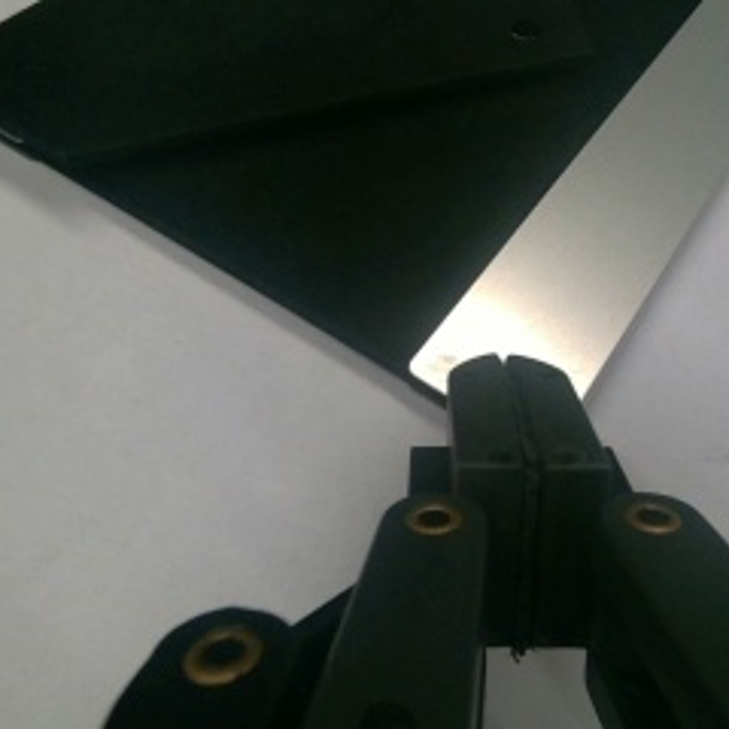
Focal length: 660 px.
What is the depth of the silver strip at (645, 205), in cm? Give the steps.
Physical span: about 2.9 cm
Edge pixels: (582, 154), (685, 238)
Span in the image = sqrt((685 - 582)^2 + (238 - 154)^2) = 133 px
Distance from the camera = focal length * physical span / span in the image = 660 * 2.9 / 133 = 14.4 cm
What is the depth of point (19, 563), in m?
0.102
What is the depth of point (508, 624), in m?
0.077
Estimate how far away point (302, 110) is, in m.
0.142
